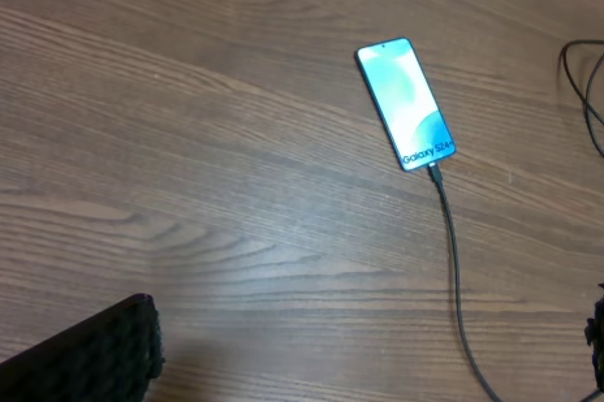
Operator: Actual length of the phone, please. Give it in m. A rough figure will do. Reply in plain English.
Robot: The longest visible dimension of the phone is 0.15 metres.
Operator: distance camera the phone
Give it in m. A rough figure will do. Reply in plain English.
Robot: In this image, the depth of the phone is roughly 0.51 metres.
